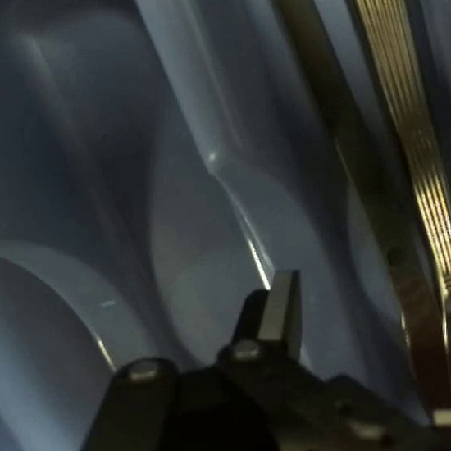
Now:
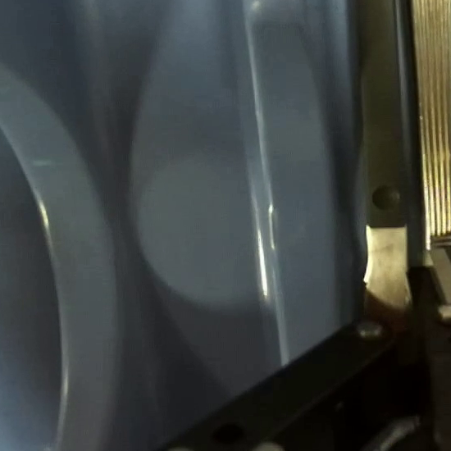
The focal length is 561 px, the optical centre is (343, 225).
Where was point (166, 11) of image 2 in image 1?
[149, 149]
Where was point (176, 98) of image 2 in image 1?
[177, 216]
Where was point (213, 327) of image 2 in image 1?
hidden
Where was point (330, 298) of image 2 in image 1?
[352, 352]
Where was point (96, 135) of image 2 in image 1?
[120, 263]
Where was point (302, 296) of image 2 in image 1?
[328, 355]
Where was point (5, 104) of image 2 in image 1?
[39, 265]
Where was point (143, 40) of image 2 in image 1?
[137, 177]
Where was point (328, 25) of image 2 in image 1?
[288, 127]
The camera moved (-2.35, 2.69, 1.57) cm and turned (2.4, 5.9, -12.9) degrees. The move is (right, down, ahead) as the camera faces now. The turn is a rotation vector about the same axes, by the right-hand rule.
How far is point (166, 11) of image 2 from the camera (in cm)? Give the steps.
In image 1: (149, 149)
Lens distortion: small
Corrected for the turn = (149, 149) rotated by (-2.4, -5.9, 12.9) degrees = (104, 121)
Parallax in y = 121 − 11 = 110 px
Pixels from centre = 121 − 225 = -104 px
Depth = (focal length × move down − pixels from centre × move ahead) ÷ parallax = (561 × 2.69 − (-104) × 1.57) ÷ 110 = (1509.09 − (-163.28)) ÷ 110 = 1672.37 ÷ 110 = 15.2 cm
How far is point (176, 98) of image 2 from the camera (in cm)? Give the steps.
In image 1: (177, 216)
Lens distortion: small
Corrected for the turn = (177, 216) rotated by (-2.4, -5.9, 12.9) degrees = (117, 195)
Parallax in y = 195 − 98 = 97 px
Pixels from centre = 195 − 225 = -30 px
Depth = (focal length × move down − pixels from centre × move ahead) ÷ parallax = (561 × 2.69 − (-30) × 1.57) ÷ 97 = (1509.09 − (-47.1)) ÷ 97 = 1556.19 ÷ 97 = 16.0 cm
